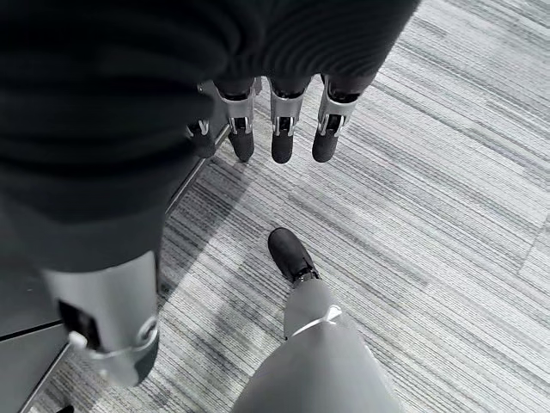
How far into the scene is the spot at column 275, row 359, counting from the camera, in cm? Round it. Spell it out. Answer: twenty centimetres
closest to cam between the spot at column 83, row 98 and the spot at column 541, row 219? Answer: the spot at column 83, row 98
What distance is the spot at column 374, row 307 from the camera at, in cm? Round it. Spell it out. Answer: fifty-six centimetres
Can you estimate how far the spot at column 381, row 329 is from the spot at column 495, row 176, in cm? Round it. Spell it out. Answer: forty-one centimetres
